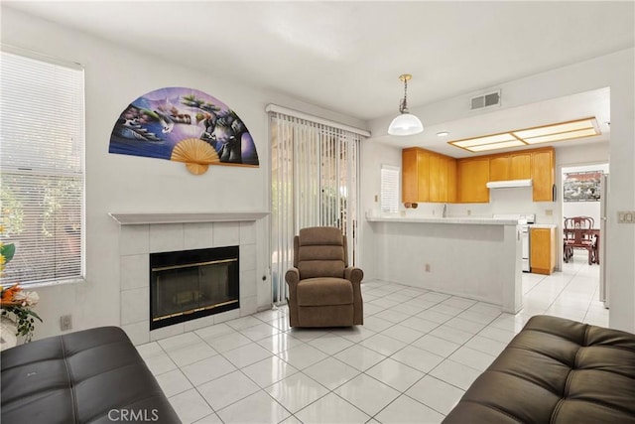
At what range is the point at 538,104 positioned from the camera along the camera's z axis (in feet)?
11.2

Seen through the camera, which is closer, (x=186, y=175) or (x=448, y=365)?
(x=448, y=365)

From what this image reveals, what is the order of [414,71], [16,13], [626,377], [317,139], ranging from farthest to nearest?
[317,139], [414,71], [16,13], [626,377]

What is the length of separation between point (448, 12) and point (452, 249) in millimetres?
3019

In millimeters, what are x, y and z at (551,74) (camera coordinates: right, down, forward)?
(2563, -1502, 3242)

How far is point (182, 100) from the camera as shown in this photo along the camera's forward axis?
10.2ft

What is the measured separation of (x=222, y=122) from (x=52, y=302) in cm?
228

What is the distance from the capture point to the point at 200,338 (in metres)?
2.91

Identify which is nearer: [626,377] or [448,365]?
[626,377]

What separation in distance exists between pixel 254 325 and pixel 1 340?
1944 mm

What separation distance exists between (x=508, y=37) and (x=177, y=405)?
3.87 m

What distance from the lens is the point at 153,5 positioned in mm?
2219

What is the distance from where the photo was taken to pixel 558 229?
19.2 feet

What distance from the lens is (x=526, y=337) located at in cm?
160

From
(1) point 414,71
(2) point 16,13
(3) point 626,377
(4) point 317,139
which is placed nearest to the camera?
(3) point 626,377

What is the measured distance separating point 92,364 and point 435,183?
626 cm

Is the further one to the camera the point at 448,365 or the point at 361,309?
the point at 361,309

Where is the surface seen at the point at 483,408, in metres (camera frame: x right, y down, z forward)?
(0.57, 0.67, 1.01)

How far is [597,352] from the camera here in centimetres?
142

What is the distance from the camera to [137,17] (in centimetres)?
235

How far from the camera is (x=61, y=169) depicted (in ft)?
8.07

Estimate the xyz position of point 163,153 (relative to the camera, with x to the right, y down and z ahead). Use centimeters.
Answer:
(-155, -59, 296)

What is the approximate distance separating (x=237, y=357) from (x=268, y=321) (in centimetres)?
87
